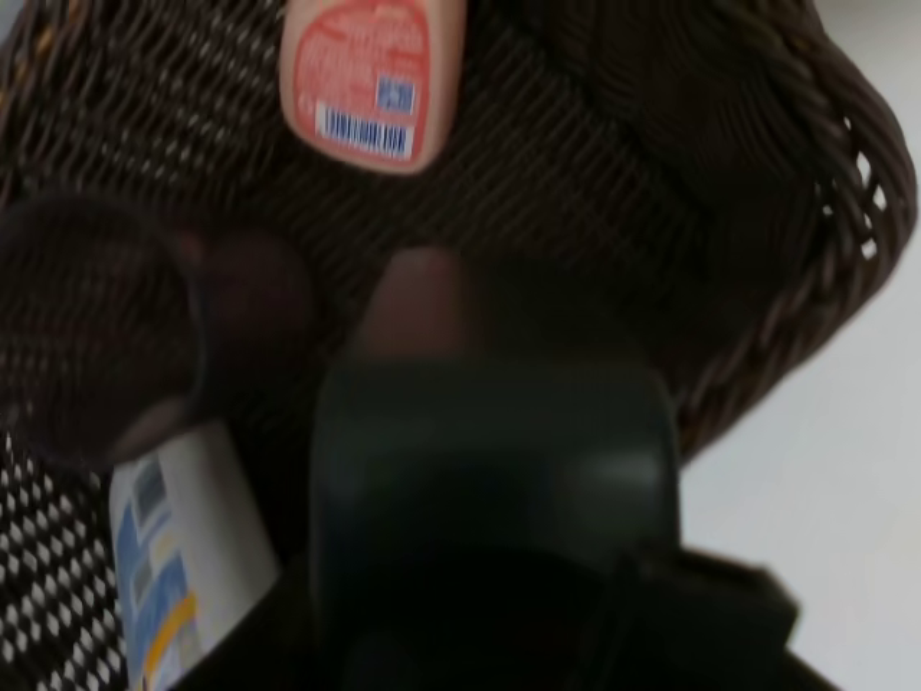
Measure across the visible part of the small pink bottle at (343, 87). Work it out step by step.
Physical size ≈ 5.4 cm
Edge pixels: (279, 87), (458, 87)
Apparent size = 458 − 279 = 179 px
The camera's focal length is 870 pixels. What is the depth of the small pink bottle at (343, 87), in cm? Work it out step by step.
Depth = focal length × physical size / apparent size = 870 × 5.4 / 179 = 26.2 cm
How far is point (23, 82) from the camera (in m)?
0.239
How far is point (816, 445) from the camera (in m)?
0.289
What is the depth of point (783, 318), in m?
0.194
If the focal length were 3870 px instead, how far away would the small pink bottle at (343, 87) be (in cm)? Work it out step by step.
Depth = focal length × physical size / apparent size = 3870 × 5.4 / 179 = 116.7 cm
